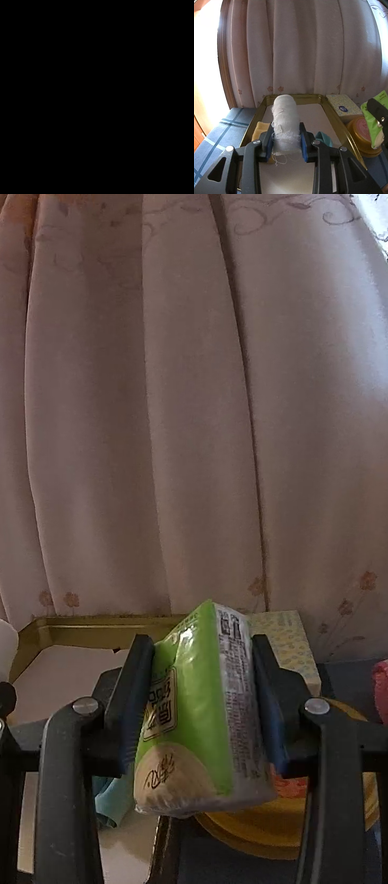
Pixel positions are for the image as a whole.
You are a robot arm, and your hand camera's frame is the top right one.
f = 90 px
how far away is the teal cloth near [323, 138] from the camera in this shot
About 153 millimetres
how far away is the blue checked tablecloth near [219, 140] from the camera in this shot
About 167 millimetres
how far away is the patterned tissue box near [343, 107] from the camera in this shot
About 220 millimetres
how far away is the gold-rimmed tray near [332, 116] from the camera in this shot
About 218 millimetres
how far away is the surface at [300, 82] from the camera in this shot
About 286 millimetres
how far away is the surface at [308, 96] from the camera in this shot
About 310 millimetres
